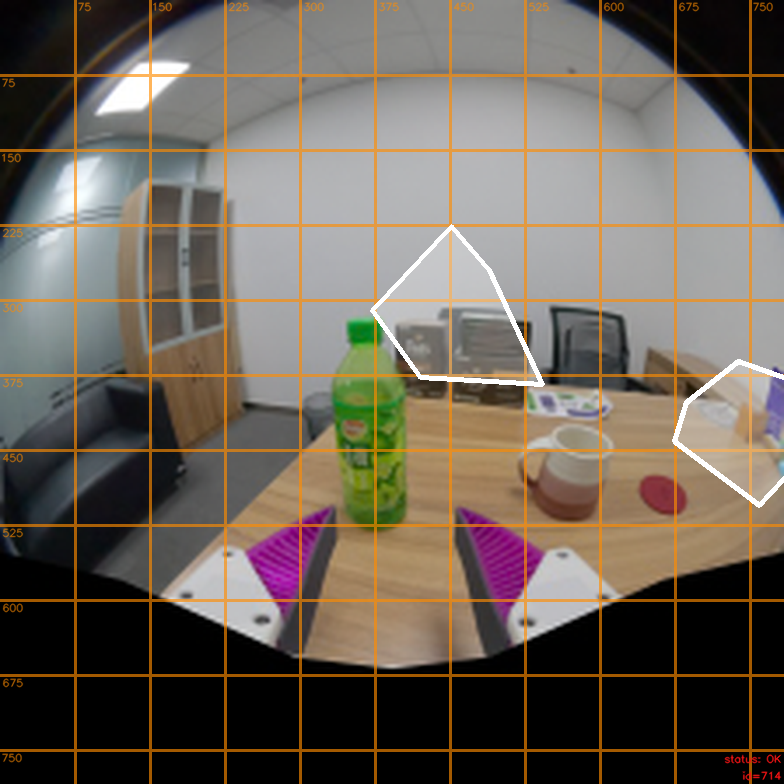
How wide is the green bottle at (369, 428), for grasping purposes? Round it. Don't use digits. Two inches.
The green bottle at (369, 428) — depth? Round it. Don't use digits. Nine inches.
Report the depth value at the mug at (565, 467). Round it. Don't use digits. Ten inches.
